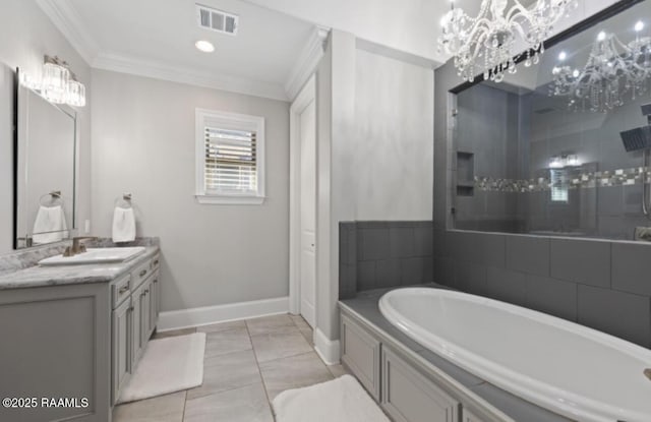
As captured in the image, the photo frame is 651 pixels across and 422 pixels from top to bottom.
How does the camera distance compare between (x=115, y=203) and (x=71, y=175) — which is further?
(x=115, y=203)

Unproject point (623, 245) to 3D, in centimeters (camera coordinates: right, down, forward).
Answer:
(161, 19, 140)

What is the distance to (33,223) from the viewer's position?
1647 mm

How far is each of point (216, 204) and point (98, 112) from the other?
131 centimetres

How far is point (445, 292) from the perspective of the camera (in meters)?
2.09

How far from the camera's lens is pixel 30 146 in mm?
1621

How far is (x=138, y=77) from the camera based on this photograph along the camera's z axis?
8.16 feet

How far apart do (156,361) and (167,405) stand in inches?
21.7

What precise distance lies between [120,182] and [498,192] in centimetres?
352

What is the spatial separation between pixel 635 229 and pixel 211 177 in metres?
3.29

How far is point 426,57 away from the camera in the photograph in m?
2.38

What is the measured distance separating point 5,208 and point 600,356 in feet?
10.7

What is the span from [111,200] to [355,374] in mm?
2596

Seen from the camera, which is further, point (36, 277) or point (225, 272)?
point (225, 272)

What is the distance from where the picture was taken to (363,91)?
225 centimetres

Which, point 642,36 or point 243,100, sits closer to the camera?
point 642,36

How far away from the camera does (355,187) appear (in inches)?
87.3

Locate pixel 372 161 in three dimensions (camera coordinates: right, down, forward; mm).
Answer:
(424, -446, 2311)

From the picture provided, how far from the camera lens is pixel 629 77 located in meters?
1.62

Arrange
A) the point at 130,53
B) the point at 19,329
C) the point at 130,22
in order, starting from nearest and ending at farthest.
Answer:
the point at 19,329 → the point at 130,22 → the point at 130,53

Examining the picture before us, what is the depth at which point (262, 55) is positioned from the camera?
2.41 meters

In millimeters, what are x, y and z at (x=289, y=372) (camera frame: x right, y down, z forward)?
(-269, 1206, 1923)

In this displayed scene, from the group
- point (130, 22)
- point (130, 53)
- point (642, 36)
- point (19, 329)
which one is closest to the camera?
point (19, 329)
